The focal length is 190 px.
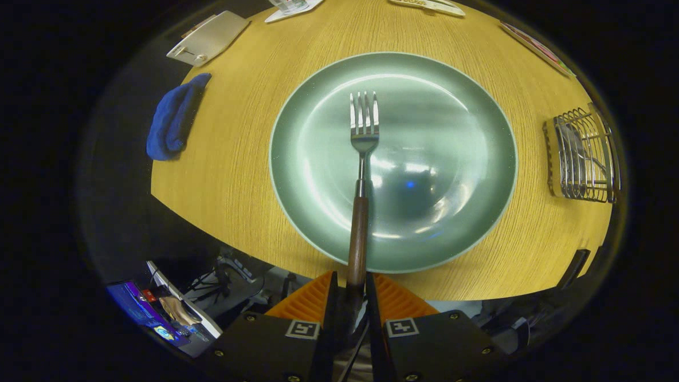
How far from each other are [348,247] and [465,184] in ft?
0.397

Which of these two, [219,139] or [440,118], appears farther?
[219,139]

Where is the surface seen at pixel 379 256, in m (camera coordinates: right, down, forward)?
(0.034, 0.064, 0.148)

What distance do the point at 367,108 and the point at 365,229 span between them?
0.124 m

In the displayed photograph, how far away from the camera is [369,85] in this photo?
15.6 cm

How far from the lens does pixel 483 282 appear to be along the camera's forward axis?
13.6 cm

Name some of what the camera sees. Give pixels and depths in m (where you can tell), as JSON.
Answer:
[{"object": "fork", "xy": [359, 197], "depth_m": 0.146}, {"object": "round wooden table", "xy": [234, 174], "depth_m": 0.220}, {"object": "wire cutlery holder", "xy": [584, 154]}, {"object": "round green plate", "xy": [469, 100], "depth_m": 0.123}, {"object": "white coaster", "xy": [310, 6]}, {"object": "grey flat case", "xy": [208, 37]}]

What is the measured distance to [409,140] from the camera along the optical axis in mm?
153

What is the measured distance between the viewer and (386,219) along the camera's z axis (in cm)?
15.9

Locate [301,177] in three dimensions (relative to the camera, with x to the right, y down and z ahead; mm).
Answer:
(-35, -14, 172)

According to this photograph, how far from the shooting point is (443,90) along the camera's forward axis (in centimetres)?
13.4

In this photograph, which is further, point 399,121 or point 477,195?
point 399,121

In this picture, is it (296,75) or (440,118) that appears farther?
(296,75)

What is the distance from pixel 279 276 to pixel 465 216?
1460 millimetres

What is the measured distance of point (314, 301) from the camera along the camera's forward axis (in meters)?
0.094

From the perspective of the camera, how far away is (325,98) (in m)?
0.165

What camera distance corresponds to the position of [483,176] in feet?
0.423
